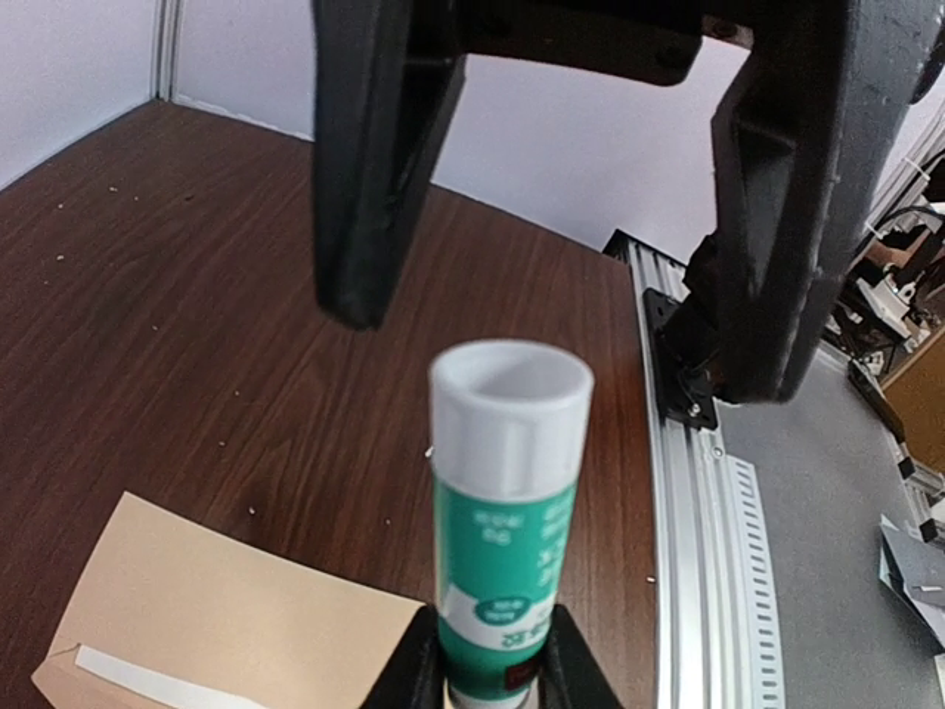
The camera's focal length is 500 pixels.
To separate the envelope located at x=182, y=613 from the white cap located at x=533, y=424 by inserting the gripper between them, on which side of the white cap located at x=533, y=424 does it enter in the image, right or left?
left
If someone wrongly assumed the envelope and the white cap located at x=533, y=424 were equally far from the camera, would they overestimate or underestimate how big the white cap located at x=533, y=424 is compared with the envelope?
overestimate
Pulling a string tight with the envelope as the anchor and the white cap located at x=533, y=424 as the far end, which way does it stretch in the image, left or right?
right
